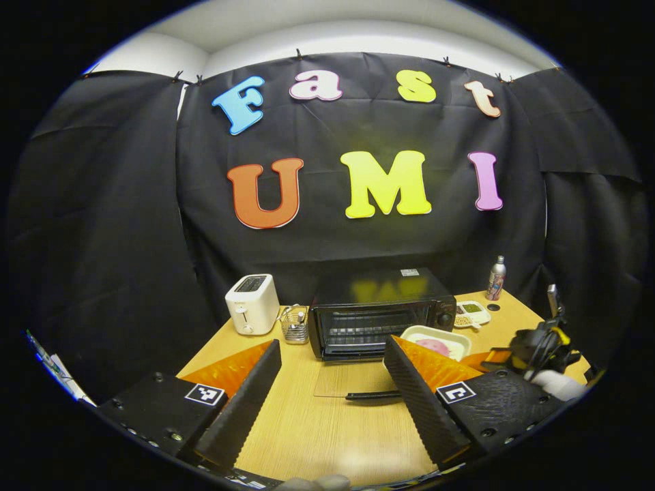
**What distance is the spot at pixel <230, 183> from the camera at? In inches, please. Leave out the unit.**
30.8

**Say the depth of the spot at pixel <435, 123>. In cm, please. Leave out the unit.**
69.2

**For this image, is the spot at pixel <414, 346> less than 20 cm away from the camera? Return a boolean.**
True

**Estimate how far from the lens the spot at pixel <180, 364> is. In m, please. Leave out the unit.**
0.610

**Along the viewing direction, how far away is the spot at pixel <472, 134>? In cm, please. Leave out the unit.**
67.6

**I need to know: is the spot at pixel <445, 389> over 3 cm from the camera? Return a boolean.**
True

